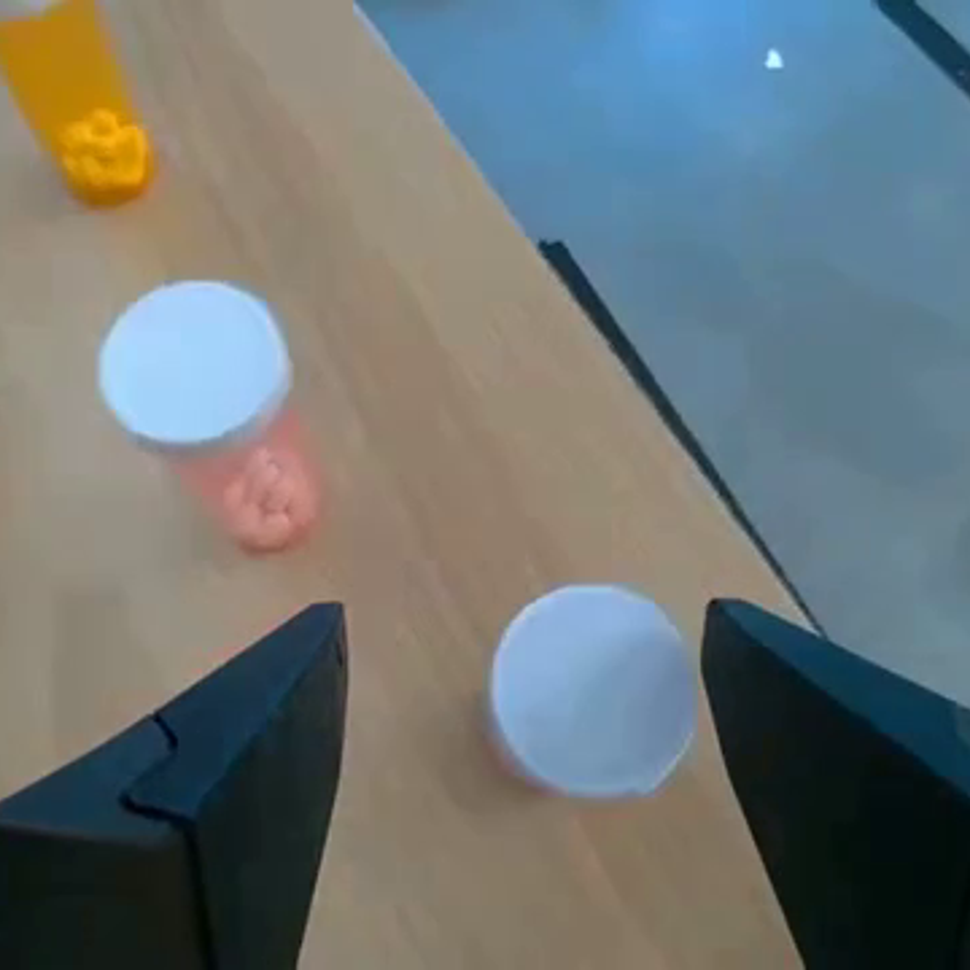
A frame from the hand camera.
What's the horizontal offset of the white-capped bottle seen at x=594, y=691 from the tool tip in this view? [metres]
0.006 to the right

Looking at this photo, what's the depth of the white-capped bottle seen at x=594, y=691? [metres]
0.109

